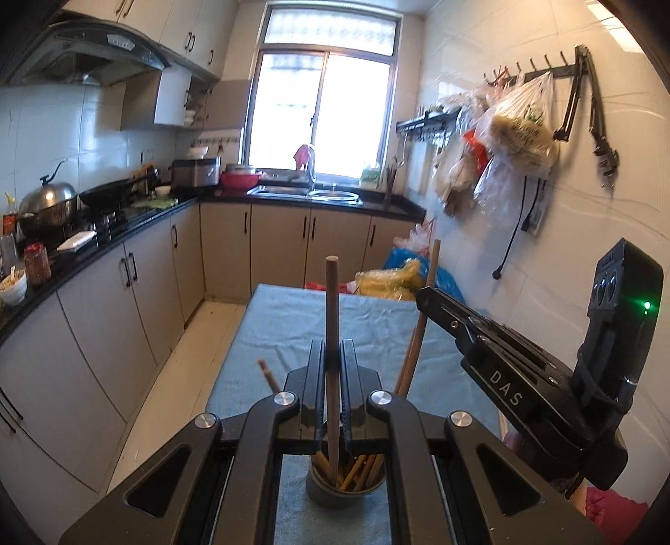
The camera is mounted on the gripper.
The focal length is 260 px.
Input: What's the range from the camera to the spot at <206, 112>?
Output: The camera is 1.59 m from the spot at <206, 112>.
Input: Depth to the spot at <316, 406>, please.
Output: About 0.08 m.
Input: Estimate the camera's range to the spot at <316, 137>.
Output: That's 1.88 m.
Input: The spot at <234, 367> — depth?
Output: 0.41 m from the camera.
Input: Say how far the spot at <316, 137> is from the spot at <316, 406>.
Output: Roughly 2.18 m in a straight line.
